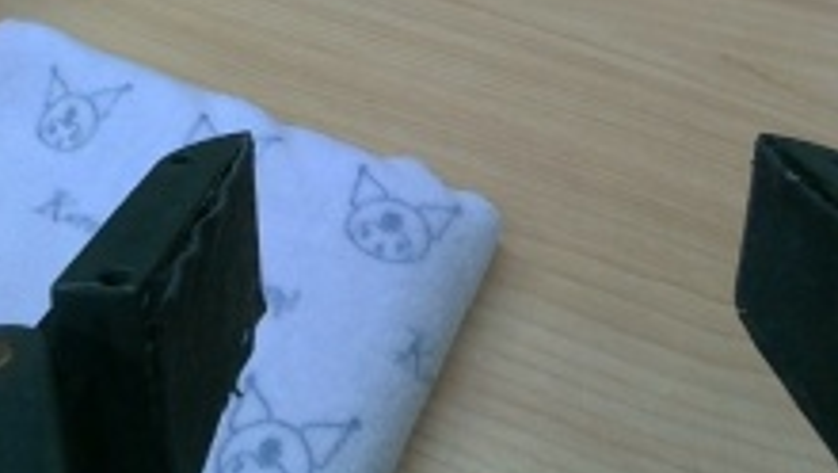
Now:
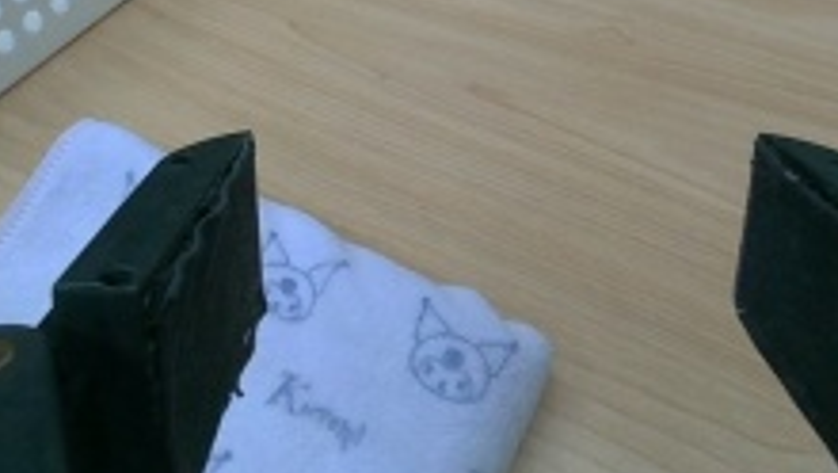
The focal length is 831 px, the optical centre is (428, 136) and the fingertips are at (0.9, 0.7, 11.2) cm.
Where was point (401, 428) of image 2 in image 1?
[335, 290]
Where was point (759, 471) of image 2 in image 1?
[719, 327]
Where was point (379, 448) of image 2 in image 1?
[312, 311]
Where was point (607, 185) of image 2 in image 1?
[560, 68]
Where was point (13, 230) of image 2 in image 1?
out of view
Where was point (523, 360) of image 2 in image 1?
[468, 224]
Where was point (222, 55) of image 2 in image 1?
out of view
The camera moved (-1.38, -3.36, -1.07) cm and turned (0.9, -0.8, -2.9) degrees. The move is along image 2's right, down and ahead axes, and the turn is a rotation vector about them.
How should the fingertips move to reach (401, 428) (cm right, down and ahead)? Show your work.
In image 1: (335, 290)
Lens distortion: small
Without the rotation = (335, 290) rotated by (-0.9, 0.8, 2.9) degrees = (338, 299)
Shift in y = 299 - 428 = -129 px
Pixels from centre = 299 - 136 = 163 px
Depth = (focal length * move down - pixels from centre * move ahead) / shift = (831 * (-3.36) - 163 * (-1.07)) / (-129) = (-2792.16 - (-174.41)) / (-129) = -2617.75 / (-129) = 20.3 cm
Right of the camera = (x - centre x) * depth / focal length = (401 - 428) * 20.3 / 831 = -0.7 cm
Down from the camera = (y - centre y) * depth / focal length = (428 - 136) * 20.3 / 831 = 7.1 cm
From the fingertips = (right, down, depth) - fingertips = (-0.7, 7.1, 20.3) - (0.9, 0.7, 11.2) = (-1.6, 6.4, 9.1) cm
Between the fingers? no
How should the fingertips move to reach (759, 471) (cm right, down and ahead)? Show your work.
In image 1: (719, 327)
Lens distortion: small
Without the rotation = (719, 327) rotated by (-0.9, 0.8, 2.9) degrees = (723, 357)
Shift in y = 357 - 471 = -114 px
Pixels from centre = 357 - 136 = 221 px
Depth = (focal length * move down - pixels from centre * move ahead) / shift = (831 * (-3.36) - 221 * (-1.07)) / (-114) = (-2792.16 - (-236.47)) / (-114) = -2555.69 / (-114) = 22.4 cm
Right of the camera = (x - centre x) * depth / focal length = (759 - 428) * 22.4 / 831 = 8.9 cm
Down from the camera = (y - centre y) * depth / focal length = (471 - 136) * 22.4 / 831 = 9.0 cm
From the fingertips = (right, down, depth) - fingertips = (8.9, 9.0, 22.4) - (0.9, 0.7, 11.2) = (8.0, 8.3, 11.2) cm
Between the fingers? no
